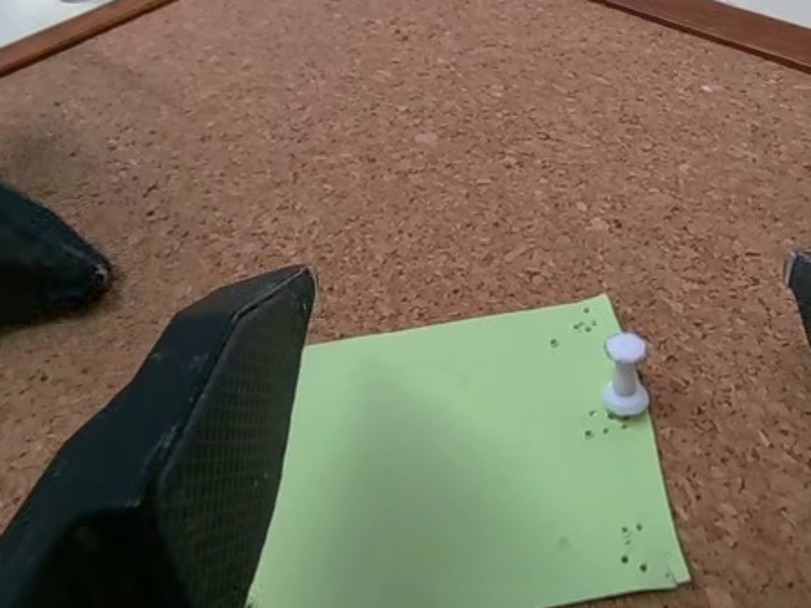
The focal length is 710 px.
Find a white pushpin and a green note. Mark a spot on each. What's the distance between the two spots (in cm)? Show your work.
White pushpin: at (625, 397), depth ≈ 11.5 cm
Green note: at (464, 484), depth ≈ 11.1 cm
Difference across the image ≈ 2.9 cm
Depth difference = 11.5 - 11.1 = 0.4 cm
Distance = sqrt(difference across the image^2 + depth difference^2) = sqrt(2.9^2 + 0.4^2) = 2.9 cm
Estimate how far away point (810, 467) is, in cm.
10.7
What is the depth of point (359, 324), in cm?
13.7
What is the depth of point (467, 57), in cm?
20.8
